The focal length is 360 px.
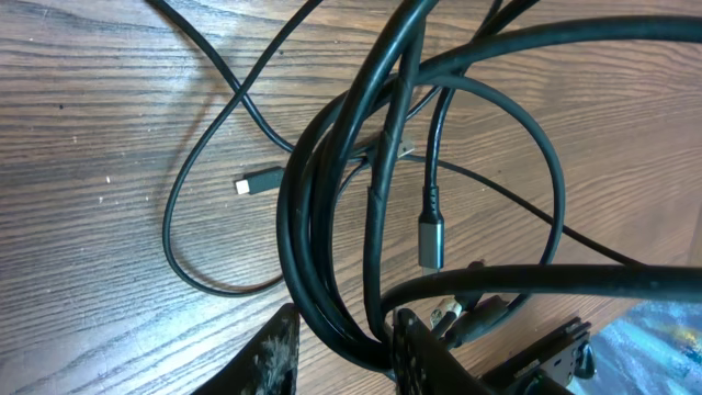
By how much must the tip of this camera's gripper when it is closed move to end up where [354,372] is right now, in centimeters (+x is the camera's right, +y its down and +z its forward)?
(0.3, 11.3, 20.3)

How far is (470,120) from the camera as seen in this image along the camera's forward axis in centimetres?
29.9

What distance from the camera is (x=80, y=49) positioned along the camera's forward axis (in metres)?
0.16

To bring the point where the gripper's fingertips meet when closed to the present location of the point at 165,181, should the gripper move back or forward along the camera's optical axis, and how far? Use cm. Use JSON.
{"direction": "forward", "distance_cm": 9.6}

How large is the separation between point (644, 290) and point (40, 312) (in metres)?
0.24

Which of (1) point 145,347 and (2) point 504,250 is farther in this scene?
(2) point 504,250

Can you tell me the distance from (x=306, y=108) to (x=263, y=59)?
38 mm

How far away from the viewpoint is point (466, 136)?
0.30 meters

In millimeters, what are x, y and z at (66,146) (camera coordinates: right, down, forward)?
(-134, -24, 166)

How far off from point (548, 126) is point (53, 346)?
1.386 ft

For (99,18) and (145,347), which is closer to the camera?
(99,18)

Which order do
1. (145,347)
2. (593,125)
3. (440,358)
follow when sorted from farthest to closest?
(593,125) > (145,347) > (440,358)

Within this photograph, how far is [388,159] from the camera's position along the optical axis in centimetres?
9.2

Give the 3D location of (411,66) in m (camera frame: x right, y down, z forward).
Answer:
(0.014, -0.032, 0.086)

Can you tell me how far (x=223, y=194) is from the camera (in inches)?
8.21

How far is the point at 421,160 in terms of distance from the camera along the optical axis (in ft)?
0.92

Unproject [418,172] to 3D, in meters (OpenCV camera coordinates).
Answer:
(0.053, -0.020, 0.283)

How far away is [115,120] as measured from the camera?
173mm

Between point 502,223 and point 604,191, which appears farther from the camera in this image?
point 604,191

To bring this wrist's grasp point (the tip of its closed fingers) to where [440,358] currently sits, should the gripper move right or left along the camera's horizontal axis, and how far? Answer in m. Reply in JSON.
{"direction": "right", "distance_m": 0.017}

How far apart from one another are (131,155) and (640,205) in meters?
0.64

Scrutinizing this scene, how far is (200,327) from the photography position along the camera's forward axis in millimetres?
220

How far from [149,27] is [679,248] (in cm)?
88.2

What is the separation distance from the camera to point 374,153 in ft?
0.82

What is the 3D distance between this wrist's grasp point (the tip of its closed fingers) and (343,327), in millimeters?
5

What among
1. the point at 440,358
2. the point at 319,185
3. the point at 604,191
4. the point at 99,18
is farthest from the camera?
the point at 604,191

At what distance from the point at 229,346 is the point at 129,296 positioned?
7.1cm
